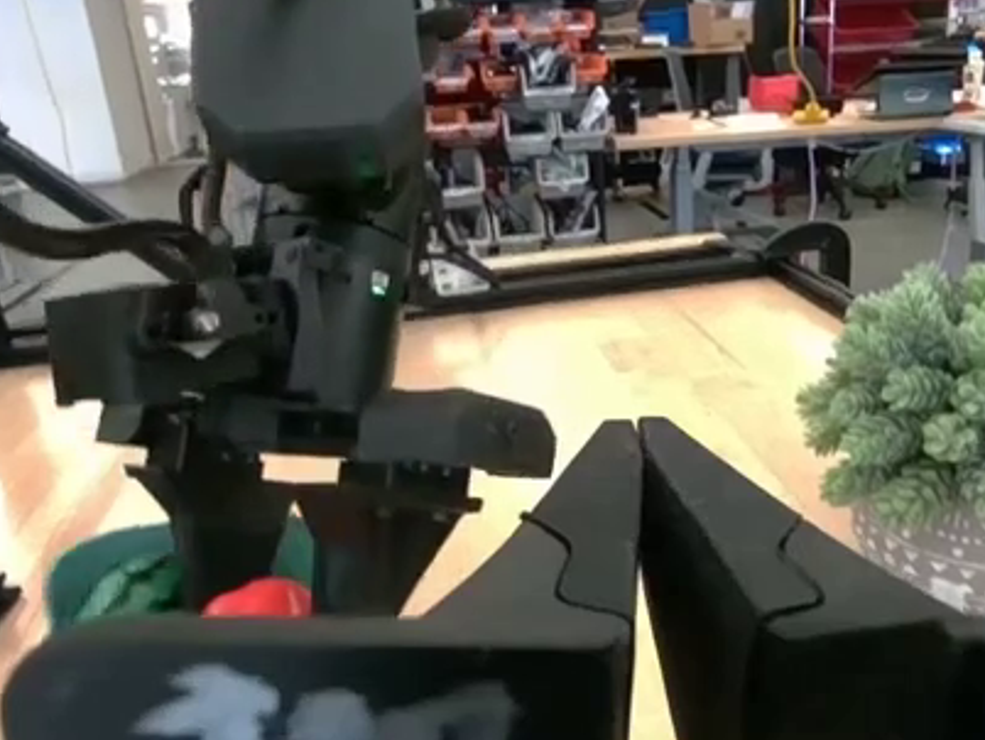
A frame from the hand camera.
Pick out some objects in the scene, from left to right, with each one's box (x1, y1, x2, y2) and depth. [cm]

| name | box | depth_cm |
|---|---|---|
| cardboard box | [689, 0, 755, 47] | 356.0 |
| red object | [750, 74, 801, 113] | 263.6 |
| red storage bin | [813, 5, 919, 54] | 378.4 |
| laptop | [862, 61, 960, 120] | 246.3 |

